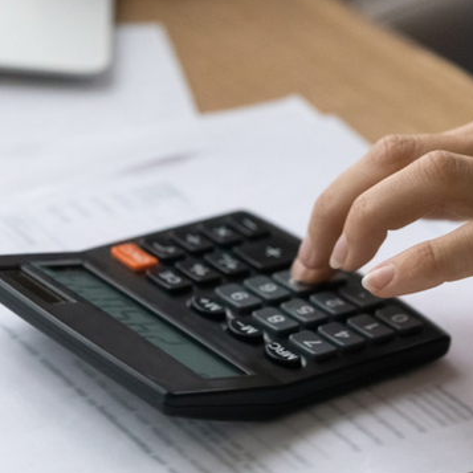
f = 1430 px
- Range to the calculator keypad at pixel (x=266, y=293)? I need it in inches. Tell me briefly.
- Roughly 17.6 inches from the viewpoint.
- Please tell me the depth of the calculator display screen at pixel (x=143, y=322) as seen from the camera. I need it in inches. Answer in a sentence.
- That's 16.7 inches.
- Let me know the depth of point (x=213, y=288). I need it in inches. Answer in a sentence.
- It's roughly 17.8 inches from the lens.
- Give the depth of point (x=359, y=199) relative to the camera. I need it in inches. Tell me briefly.
- Roughly 17.5 inches from the viewpoint.
- What distance separates point (x=80, y=461) from the camera? I need it in inches. Tell me briefly.
- Maybe 15.5 inches.
- Find the distance between point (x=101, y=444) and the camera. I need it in inches. Tell me briefly.
- Approximately 15.8 inches.
